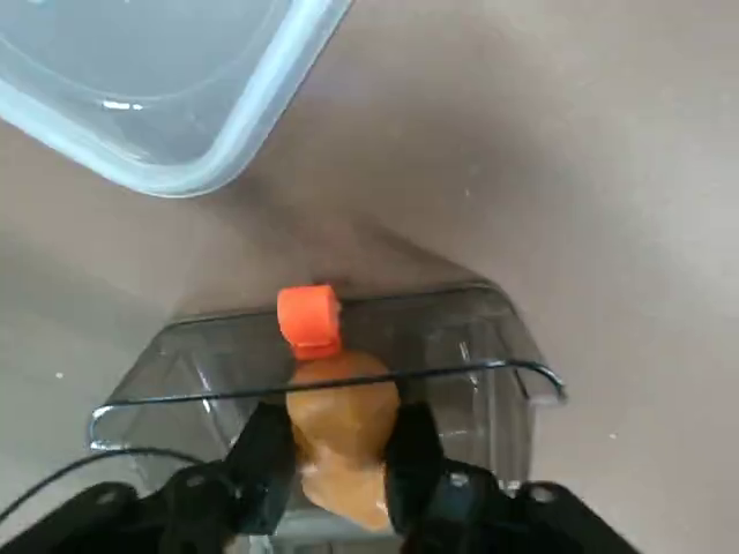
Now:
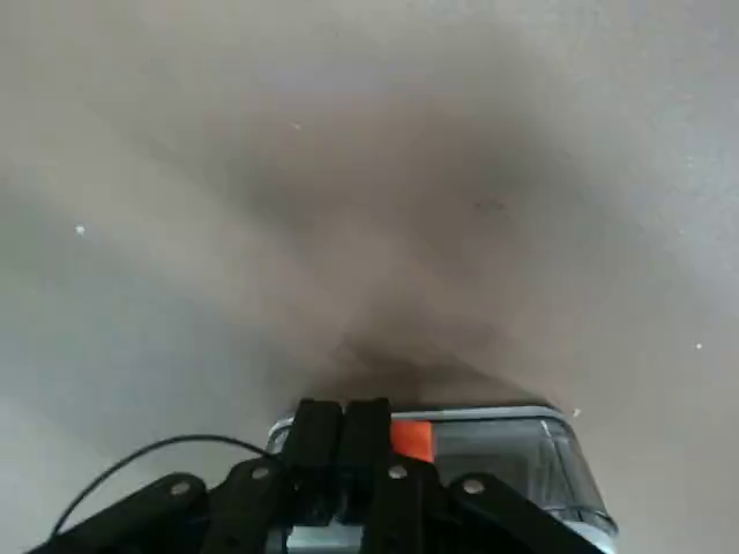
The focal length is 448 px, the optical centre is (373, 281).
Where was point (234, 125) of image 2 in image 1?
[190, 294]
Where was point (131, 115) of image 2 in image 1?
[98, 290]
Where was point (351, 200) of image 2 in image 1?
hidden
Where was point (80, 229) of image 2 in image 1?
[59, 374]
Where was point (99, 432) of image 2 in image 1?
hidden
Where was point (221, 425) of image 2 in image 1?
hidden
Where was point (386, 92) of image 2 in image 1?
[318, 268]
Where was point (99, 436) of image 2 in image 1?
hidden
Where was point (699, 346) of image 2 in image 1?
[611, 437]
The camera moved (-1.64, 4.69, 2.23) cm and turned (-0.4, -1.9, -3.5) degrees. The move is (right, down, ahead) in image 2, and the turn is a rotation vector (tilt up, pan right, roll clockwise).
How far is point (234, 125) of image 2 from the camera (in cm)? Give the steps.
Same point in image 1: (190, 294)
Lens distortion: small
Corrected for the turn = (190, 294) rotated by (0.4, 1.9, 3.5) degrees = (207, 280)
Shift in y = 280 − 125 = 155 px
Pixels from centre = 280 − 281 = -1 px
Depth = (focal length × move down − pixels from centre × move ahead) / shift = (448 × 4.69 − (-1) × 2.23) / 155 = (2101.12 − (-2.23)) / 155 = 2103.35 / 155 = 13.6 cm
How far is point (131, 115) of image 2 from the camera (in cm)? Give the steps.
Same point in image 1: (98, 290)
Lens distortion: small
Corrected for the turn = (98, 290) rotated by (0.4, 1.9, 3.5) degrees = (118, 271)
Shift in y = 271 − 115 = 156 px
Pixels from centre = 271 − 281 = -10 px
Depth = (focal length × move down − pixels from centre × move ahead) / shift = (448 × 4.69 − (-10) × 2.23) / 156 = (2101.12 − (-22.3)) / 156 = 2123.42 / 156 = 13.6 cm
